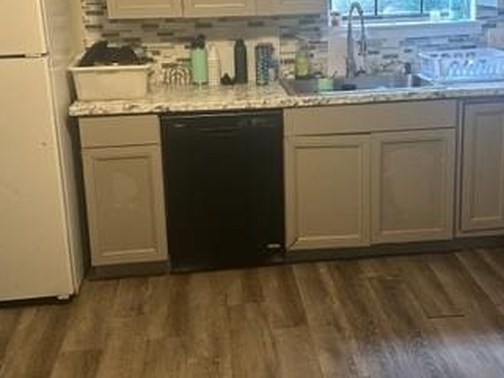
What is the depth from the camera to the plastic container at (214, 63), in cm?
383.6
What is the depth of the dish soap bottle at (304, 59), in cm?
392.6
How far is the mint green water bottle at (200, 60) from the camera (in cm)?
381.6
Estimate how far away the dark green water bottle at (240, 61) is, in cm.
385.4
